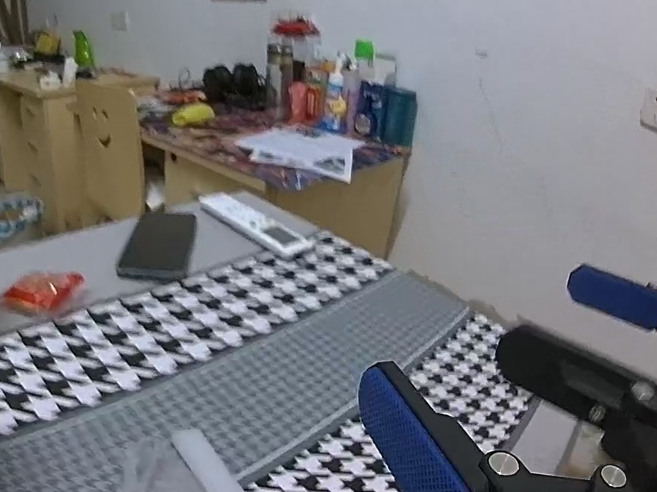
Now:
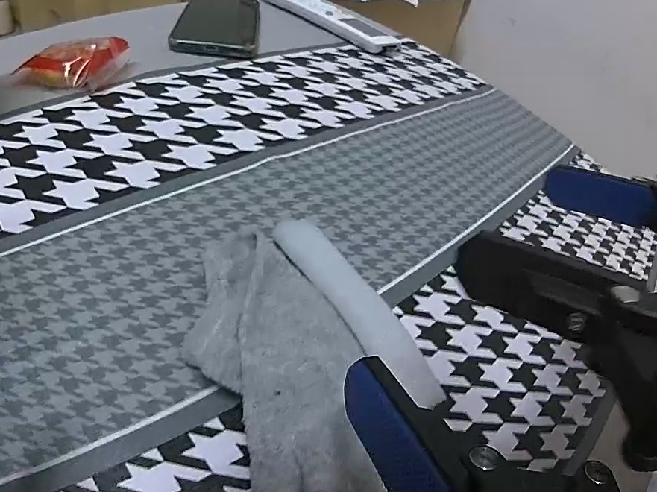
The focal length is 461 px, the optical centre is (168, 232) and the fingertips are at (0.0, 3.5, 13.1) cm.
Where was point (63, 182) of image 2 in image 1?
[34, 397]
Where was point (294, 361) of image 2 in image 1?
out of view
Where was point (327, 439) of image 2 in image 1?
out of view
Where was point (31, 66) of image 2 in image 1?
[10, 296]
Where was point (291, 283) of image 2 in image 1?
[177, 471]
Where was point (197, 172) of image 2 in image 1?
[127, 393]
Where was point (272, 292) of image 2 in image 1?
[163, 478]
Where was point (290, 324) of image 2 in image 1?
out of view
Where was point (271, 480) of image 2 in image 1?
out of view
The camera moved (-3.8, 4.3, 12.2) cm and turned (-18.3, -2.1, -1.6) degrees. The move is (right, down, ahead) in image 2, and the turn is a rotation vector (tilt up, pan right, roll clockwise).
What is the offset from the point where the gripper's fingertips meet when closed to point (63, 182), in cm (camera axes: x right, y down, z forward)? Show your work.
Match in image 1: (34, 397)
Lens distortion: too large to triangulate
Depth: about 24.6 cm
Right of the camera = (x - centre x) * depth / focal length = (63 - 168) * 24.6 / 461 = -5.6 cm
Down from the camera = (y - centre y) * depth / focal length = (182 - 232) * 24.6 / 461 = -2.7 cm
From the fingertips = (right, down, depth) - fingertips = (-5.6, -2.7, 24.6) - (0.0, 3.5, 13.1) = (-5.6, -6.2, 11.5) cm
Between the fingers? no
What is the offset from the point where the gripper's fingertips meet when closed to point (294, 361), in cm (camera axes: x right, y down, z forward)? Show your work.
Match in image 1: out of view, so can't triangulate
Depth: about 15.1 cm
Right of the camera: about 4.4 cm
Down from the camera: about 4.5 cm
From the fingertips = (right, down, depth) - fingertips = (4.4, 4.5, 15.1) - (0.0, 3.5, 13.1) = (4.4, 1.0, 2.0) cm
Between the fingers? no
